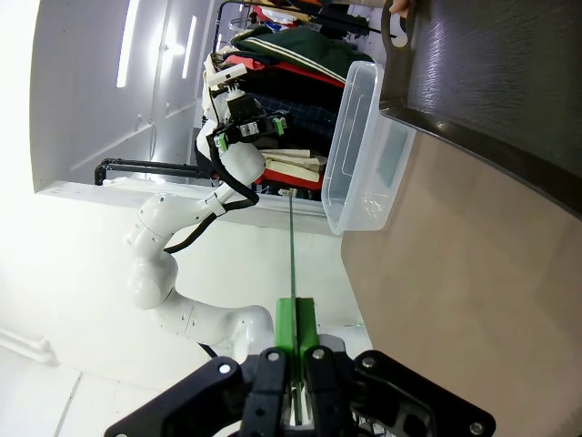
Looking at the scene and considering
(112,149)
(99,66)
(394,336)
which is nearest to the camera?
(394,336)

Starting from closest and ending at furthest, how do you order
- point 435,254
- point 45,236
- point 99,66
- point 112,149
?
1. point 435,254
2. point 45,236
3. point 99,66
4. point 112,149

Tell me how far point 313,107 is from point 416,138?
116.7 centimetres

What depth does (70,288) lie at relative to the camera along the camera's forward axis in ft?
6.281

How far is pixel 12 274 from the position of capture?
1819mm

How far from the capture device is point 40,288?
1.895m

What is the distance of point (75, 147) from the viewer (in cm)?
206.8

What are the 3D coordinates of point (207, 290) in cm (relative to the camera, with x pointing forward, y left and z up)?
(200.2, 52.9, -41.2)

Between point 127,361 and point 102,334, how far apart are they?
0.332 m

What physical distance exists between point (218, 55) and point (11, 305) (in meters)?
2.499

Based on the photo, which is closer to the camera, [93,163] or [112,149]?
[93,163]

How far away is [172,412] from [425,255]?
18.20 inches

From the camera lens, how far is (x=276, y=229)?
191.3 cm

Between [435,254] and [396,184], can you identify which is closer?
[435,254]

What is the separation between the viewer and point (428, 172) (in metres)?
0.495

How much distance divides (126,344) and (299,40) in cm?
234.3

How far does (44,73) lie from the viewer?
1.431 metres

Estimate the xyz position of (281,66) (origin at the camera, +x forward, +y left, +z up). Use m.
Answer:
(1.497, 0.051, 0.782)

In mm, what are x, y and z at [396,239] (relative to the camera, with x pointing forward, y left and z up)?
(582, -191, -26)

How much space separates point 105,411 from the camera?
2148 mm

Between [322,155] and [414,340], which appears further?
[322,155]

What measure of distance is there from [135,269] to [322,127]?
1263 mm

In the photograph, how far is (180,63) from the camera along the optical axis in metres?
4.221
